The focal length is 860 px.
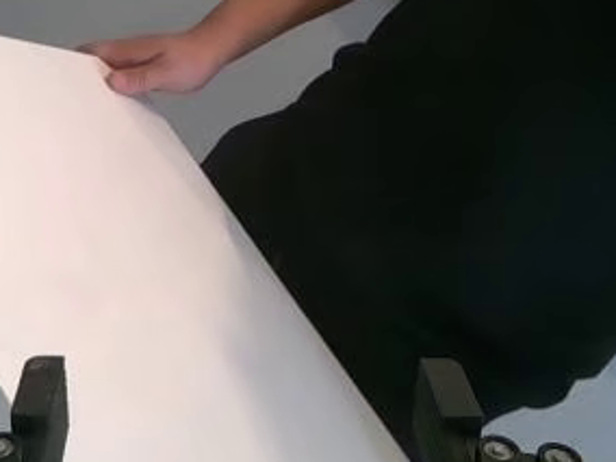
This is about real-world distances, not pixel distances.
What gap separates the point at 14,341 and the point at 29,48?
0.307 metres

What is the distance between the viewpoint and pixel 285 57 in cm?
139.1

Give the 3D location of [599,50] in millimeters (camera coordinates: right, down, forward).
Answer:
(209, -131, 642)

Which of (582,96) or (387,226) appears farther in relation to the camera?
(387,226)

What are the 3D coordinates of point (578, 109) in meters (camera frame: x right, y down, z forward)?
(0.194, -0.090, 0.648)

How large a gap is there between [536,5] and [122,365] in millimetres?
418

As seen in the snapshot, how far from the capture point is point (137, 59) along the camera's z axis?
2.433 ft

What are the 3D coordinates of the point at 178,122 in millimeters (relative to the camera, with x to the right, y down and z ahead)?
(-226, -190, 1473)

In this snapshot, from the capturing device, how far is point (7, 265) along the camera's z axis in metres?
0.445

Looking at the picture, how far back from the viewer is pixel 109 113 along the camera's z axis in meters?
0.683

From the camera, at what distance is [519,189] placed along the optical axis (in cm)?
67.0

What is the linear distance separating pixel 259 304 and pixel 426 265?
0.454ft

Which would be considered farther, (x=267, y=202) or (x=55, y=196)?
(x=267, y=202)

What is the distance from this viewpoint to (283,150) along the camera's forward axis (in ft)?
2.593

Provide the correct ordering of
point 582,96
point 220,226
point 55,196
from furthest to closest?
point 220,226 → point 582,96 → point 55,196

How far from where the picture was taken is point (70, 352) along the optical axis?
0.445 metres

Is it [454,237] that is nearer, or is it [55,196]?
[55,196]

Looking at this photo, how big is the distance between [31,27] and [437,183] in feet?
3.683

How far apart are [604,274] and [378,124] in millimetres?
207

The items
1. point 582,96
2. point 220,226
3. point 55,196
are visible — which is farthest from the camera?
point 220,226

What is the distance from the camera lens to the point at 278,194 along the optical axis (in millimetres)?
781

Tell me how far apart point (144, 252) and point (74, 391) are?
16.7 centimetres

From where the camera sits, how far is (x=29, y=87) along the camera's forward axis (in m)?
0.596
